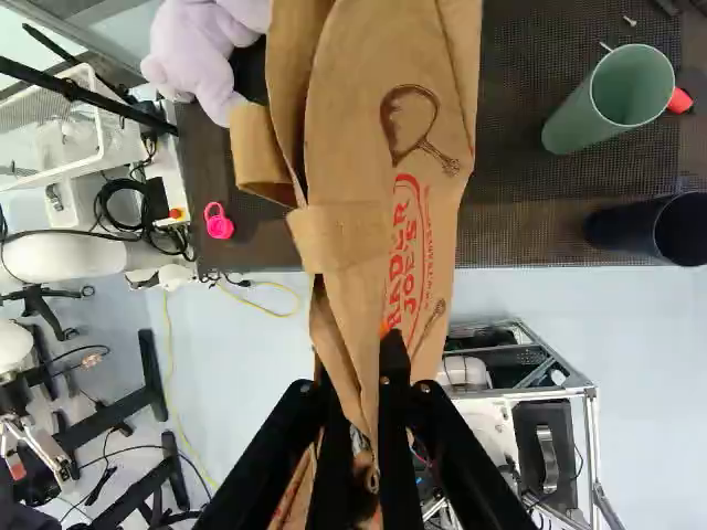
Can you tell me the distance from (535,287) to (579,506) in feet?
2.386

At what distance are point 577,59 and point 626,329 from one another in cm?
110.4

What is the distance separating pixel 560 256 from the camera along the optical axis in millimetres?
490

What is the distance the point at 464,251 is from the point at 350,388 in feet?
1.535

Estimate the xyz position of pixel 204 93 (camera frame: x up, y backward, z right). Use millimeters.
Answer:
(350, -488, -305)

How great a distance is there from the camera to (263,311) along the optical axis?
1435 mm

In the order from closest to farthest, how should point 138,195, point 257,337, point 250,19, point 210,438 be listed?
point 250,19 < point 138,195 < point 257,337 < point 210,438

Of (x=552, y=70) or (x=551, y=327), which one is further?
(x=551, y=327)

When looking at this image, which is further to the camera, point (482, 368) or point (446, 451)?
point (482, 368)

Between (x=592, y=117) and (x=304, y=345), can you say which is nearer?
(x=592, y=117)

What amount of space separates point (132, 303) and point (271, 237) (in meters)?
1.633

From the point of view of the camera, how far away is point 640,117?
31.5 centimetres

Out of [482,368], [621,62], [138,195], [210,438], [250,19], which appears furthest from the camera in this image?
[210,438]

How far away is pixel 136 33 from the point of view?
690 mm

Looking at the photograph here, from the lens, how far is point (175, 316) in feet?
5.150

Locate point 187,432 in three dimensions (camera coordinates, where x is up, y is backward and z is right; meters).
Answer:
(-0.999, -1.675, -1.152)

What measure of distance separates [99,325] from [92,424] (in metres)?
0.712

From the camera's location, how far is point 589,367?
43.41 inches

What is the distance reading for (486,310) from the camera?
3.825 ft

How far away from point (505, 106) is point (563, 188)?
18.1cm

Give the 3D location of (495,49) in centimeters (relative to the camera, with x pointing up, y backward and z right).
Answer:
(40.7, -45.6, 23.1)

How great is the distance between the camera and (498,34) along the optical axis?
451mm

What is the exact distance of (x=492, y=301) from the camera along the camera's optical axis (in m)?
1.155
